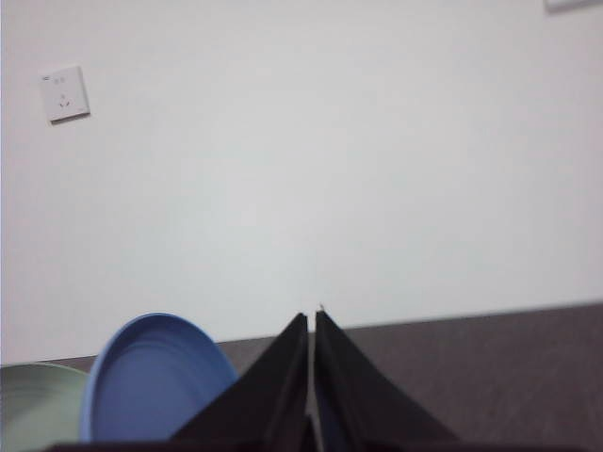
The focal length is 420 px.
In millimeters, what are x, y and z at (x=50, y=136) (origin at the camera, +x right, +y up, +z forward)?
(-501, 172, 826)

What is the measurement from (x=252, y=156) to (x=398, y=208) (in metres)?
0.271

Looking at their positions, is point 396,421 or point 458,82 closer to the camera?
point 396,421

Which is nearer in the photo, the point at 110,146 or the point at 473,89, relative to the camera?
the point at 473,89

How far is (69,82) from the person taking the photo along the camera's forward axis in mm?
784

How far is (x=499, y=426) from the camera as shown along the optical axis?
1.412 feet

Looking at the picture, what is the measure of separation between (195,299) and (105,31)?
0.519 meters

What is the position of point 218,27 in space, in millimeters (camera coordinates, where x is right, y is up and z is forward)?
(-157, 340, 735)

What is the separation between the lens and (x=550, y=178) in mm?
674

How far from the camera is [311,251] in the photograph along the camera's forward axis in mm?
763

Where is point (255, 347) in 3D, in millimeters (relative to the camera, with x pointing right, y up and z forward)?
(-95, -219, 758)

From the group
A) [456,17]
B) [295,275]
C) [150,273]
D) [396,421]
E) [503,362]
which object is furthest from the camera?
[150,273]

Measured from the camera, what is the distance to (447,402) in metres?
0.486

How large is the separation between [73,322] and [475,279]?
792 mm

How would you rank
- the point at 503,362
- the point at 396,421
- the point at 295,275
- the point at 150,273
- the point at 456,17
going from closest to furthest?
1. the point at 396,421
2. the point at 503,362
3. the point at 456,17
4. the point at 295,275
5. the point at 150,273

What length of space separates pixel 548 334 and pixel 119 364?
1.845ft

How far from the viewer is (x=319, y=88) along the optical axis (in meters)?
0.719

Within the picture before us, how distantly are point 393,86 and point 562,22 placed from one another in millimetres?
261

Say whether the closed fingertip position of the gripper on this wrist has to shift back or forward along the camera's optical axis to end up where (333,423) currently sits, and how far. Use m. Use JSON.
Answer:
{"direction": "back", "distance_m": 0.034}

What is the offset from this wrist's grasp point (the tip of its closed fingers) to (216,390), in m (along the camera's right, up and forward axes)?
(-0.084, -0.119, 0.258)

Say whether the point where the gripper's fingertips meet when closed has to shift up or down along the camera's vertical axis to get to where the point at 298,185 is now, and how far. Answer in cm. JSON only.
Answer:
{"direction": "up", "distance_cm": 9.8}

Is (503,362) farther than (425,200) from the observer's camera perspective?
No

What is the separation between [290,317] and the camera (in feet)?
2.595

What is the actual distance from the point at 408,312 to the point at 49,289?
0.724 m

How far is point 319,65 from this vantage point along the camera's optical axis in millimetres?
713

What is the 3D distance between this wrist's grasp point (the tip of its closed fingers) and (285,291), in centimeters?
66.9

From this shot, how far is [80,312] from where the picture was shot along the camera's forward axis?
0.877 m
